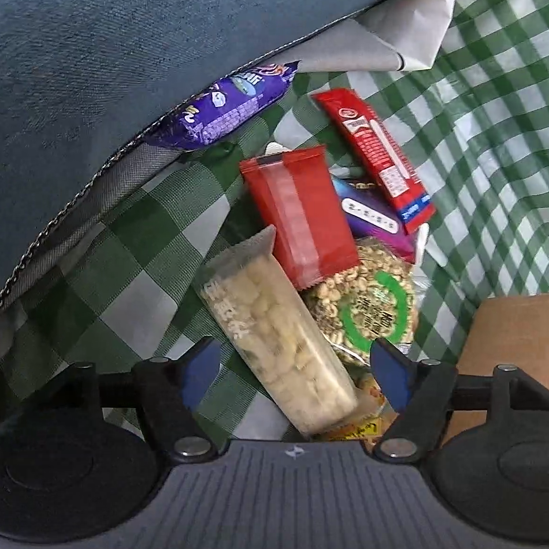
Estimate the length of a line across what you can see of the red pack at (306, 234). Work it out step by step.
Physical span ≈ 7.9 cm
Opposite edges: (280, 154), (321, 279)
Span in the image = √((321 - 280)² + (279 - 154)²) = 132 px
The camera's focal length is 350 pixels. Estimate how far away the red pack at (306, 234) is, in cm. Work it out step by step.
Distance = focal length · physical span / span in the image = 350 · 7.9 / 132 = 20.9 cm
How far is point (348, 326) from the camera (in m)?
0.219
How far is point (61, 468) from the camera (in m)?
0.046
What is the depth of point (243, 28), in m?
0.133
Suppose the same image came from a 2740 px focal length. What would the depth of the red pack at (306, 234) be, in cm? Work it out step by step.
Distance = focal length · physical span / span in the image = 2740 · 7.9 / 132 = 164.0 cm
